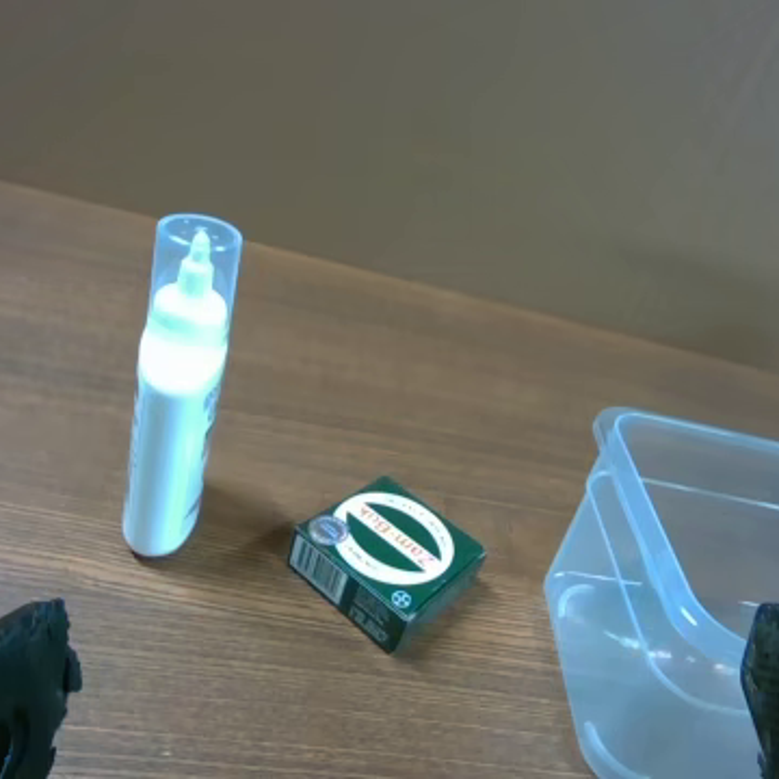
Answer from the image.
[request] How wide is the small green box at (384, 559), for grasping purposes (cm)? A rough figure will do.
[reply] 7 centimetres
